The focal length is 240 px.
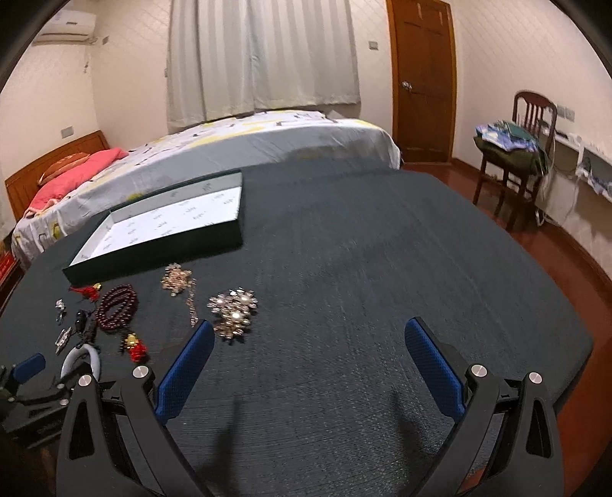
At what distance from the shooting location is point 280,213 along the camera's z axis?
330mm

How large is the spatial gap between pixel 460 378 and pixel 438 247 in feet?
0.71

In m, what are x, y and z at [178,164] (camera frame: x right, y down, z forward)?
(-0.396, -0.276, 0.588)

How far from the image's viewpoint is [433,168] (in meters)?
2.11

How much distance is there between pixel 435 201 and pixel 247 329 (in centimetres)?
33.4

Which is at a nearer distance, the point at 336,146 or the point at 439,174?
the point at 336,146

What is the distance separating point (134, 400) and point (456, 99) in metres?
2.98

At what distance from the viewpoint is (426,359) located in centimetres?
8.5

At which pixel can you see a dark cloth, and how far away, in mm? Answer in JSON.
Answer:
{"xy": [383, 268], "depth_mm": 227}

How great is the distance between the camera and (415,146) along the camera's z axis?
2084 mm

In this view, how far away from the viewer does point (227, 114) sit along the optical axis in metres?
1.62

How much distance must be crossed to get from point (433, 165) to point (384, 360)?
2.65 metres

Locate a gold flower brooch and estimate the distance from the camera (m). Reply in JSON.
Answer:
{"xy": [233, 310], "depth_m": 0.182}

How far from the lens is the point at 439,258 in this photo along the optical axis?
0.758ft

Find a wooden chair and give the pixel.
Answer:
[518, 181]

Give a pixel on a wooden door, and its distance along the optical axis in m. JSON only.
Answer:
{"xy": [423, 77], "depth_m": 1.603}

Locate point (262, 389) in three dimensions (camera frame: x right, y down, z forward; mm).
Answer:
(-32, 92, 141)

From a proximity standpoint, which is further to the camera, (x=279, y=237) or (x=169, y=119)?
(x=169, y=119)

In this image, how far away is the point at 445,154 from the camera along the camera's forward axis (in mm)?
2174

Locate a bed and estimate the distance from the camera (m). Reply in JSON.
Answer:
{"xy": [249, 145], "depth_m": 0.596}

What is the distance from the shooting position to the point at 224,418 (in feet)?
0.40

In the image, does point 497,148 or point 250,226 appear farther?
point 497,148
